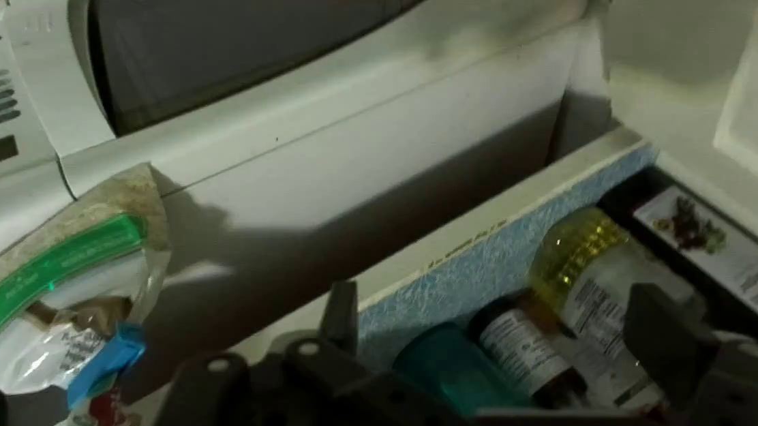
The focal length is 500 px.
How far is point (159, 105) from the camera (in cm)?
31.2
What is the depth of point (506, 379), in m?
0.38
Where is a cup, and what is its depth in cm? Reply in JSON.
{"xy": [457, 369], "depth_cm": 36.9}
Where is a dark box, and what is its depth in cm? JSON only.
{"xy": [733, 259], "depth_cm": 34.6}
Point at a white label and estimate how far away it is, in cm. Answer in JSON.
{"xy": [522, 351], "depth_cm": 39.4}
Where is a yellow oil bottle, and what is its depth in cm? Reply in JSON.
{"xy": [580, 266], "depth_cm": 36.7}
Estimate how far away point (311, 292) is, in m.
0.44
